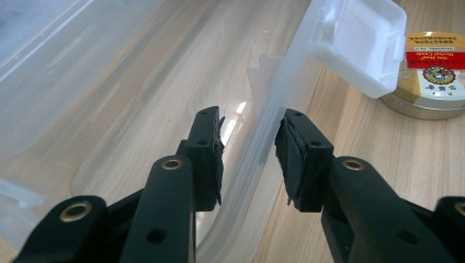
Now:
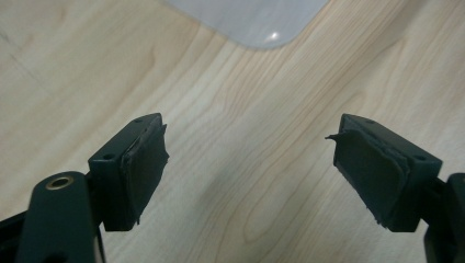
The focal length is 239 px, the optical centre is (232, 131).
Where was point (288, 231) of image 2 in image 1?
out of view
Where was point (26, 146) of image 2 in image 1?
out of view
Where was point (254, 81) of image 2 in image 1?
out of view
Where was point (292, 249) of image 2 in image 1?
out of view
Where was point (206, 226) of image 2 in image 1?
out of view
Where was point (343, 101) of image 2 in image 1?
out of view
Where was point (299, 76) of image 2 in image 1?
out of view
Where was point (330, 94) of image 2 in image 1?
out of view
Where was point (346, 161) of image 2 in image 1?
on the gripper
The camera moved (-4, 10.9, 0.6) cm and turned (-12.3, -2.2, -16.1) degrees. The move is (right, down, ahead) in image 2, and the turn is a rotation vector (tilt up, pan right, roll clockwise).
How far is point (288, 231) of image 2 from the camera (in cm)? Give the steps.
Match in image 1: out of view, so can't triangulate
Depth ≈ 11.4 cm
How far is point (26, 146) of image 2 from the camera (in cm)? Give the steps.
Match in image 1: out of view, so can't triangulate
Depth ≈ 15.1 cm
